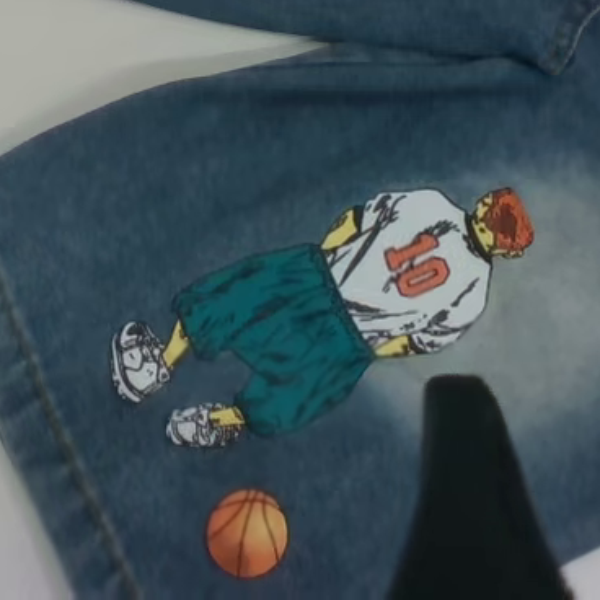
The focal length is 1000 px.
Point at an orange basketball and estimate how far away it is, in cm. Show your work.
Location: (247, 522)
Edge pixels: (207, 533), (287, 533)
Span in the image = 287 − 207 = 80 px
Physical span ≈ 2.4 cm
Distance = focal length × physical span ÷ span in the image = 1000 × 2.4 ÷ 80 = 30.0 cm
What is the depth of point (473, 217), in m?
0.341
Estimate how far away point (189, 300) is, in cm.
31.7
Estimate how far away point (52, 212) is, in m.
0.315
